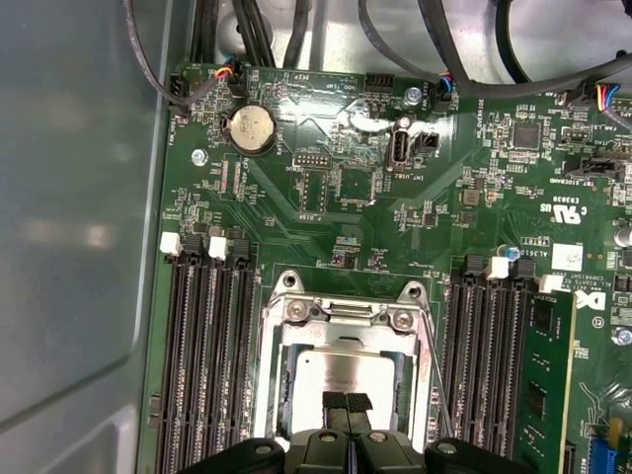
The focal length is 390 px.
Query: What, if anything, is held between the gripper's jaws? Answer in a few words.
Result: Nothing that can be seen.
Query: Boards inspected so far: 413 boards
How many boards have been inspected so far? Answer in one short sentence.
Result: So far, 413 boards have been inspected.
Query: How far is the cpu cover at 347,331 to the spot at 175,296 in centimeters? Reply in plain English.
Result: Around 7.8 cm.
Query: If I'm looking through this camera, how far away is the cpu cover at 347,331 in centimeters? Reply in plain English.
Result: Looks like 16.8 cm.
Query: Can you measure the spot at 235,355 to the spot at 338,292 in centimeters? Reply in plain English.
Result: Close to 5.4 cm.
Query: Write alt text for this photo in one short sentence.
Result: A black gripper reaches over a processor socket on a green circuit board inside a metal case.
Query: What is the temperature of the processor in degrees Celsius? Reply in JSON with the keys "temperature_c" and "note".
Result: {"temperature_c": null, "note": "The photo can't show how hot the processor is."}
